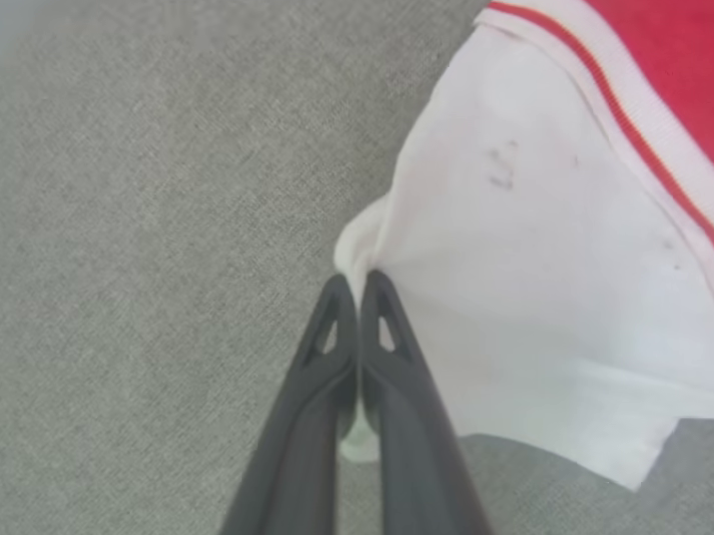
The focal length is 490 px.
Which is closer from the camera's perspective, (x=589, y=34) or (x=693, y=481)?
(x=589, y=34)

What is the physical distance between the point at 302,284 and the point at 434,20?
107 millimetres

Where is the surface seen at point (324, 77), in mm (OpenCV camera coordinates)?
(-12, -72, 182)

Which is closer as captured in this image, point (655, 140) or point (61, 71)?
point (655, 140)

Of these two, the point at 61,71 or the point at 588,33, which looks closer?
the point at 588,33

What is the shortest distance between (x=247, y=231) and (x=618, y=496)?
159 mm

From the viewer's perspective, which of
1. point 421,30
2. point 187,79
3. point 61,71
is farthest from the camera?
point 61,71

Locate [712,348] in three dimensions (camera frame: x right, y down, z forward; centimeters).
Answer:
(9.9, 2.3, 13.0)

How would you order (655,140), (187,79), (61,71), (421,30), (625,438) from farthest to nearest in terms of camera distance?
(61,71) > (187,79) > (421,30) > (625,438) > (655,140)

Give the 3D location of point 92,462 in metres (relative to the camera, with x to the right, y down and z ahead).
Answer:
(-0.108, 0.079, 0.205)

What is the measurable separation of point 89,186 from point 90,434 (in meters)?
0.103

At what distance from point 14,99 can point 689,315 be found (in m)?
0.286

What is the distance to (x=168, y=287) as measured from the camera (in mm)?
197

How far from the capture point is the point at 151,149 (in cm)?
20.2

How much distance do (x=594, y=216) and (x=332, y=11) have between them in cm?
12.3

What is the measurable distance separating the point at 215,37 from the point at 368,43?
0.065 meters

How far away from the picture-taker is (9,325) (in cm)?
21.9

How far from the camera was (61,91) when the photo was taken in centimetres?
22.0

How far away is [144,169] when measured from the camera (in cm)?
20.2

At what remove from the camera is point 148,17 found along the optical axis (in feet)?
0.680

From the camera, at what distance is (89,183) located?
0.690ft

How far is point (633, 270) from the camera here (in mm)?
131

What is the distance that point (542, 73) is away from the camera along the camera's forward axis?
0.431 ft
